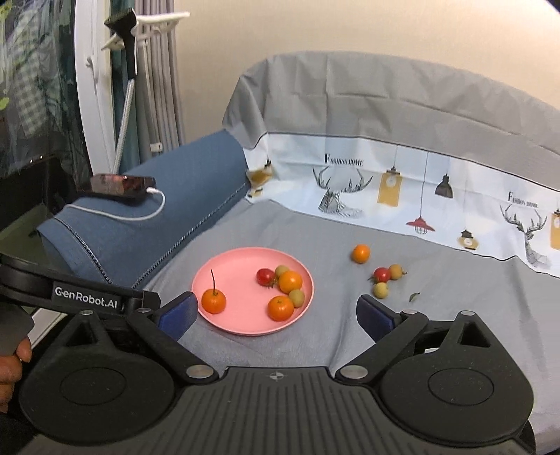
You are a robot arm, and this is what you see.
Please tell me the depth of pixel (396, 430) as seen from the camera. Tell me briefly.
Answer: Approximately 1.4in.
Please tell me the depth of pixel (121, 212) as seen from the camera. Tell me briefly.
Answer: Approximately 14.7in.
Please tell me the depth of pixel (168, 193) as seen from the camera. Tell me briefly.
Answer: Approximately 18.2in.
Please tell me the depth of pixel (476, 204) as seen from the camera. Tell me briefly.
Answer: Approximately 23.4in.
Please tell me the depth of pixel (144, 343) as seen from the camera. Tell me briefly.
Answer: Approximately 2.7in.
Please tell me the depth of pixel (171, 103) as seen from the camera. Tell me briefly.
Answer: Approximately 38.3in.
Give the depth of pixel (77, 248) relative to the camera. Tell me briefly.
Answer: Maybe 11.6in.
